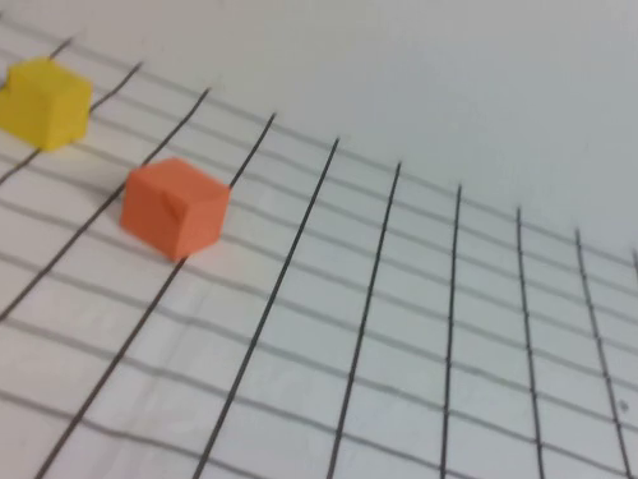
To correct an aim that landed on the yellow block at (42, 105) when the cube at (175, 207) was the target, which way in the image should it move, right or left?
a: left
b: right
b
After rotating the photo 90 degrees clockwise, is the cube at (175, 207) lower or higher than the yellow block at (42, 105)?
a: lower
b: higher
a
